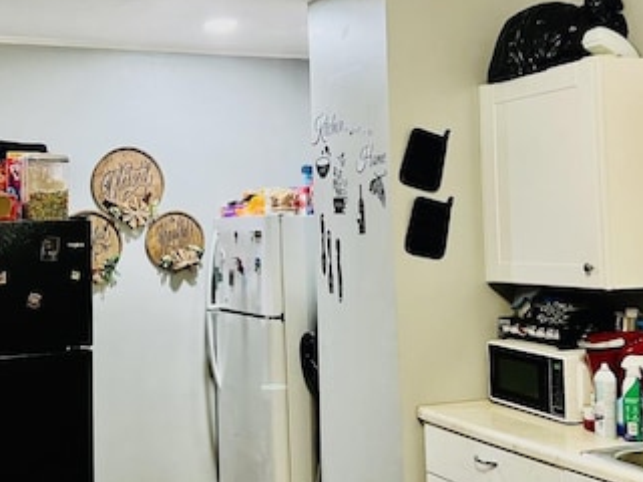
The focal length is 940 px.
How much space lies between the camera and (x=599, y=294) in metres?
3.29

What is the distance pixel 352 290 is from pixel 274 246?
62 centimetres

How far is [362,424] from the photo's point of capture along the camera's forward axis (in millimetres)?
3495

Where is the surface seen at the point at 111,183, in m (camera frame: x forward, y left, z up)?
(4.50, 1.02, 0.28)

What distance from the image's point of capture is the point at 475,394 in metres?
3.39

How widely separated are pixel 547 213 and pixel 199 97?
2.24m

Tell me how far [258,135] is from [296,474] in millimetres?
1757

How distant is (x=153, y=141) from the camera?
463 centimetres

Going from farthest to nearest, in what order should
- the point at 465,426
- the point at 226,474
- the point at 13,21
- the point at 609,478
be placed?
the point at 226,474, the point at 13,21, the point at 465,426, the point at 609,478

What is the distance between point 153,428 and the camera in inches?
182

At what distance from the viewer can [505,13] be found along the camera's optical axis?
3.43 metres

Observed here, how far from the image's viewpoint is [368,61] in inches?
132

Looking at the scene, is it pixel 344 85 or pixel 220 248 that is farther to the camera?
pixel 220 248

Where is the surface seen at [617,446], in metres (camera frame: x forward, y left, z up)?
(2.73, -0.82, -0.57)

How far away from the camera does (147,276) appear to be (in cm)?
460

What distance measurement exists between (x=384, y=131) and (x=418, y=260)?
1.51ft

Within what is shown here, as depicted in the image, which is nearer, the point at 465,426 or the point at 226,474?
the point at 465,426

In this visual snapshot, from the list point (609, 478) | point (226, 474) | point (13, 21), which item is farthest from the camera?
point (226, 474)

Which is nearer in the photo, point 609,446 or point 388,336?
point 609,446

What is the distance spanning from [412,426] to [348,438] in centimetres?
41

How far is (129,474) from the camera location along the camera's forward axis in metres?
4.57

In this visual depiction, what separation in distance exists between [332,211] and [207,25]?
110cm

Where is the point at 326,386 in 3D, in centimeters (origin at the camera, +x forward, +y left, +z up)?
(375, -2, -57)
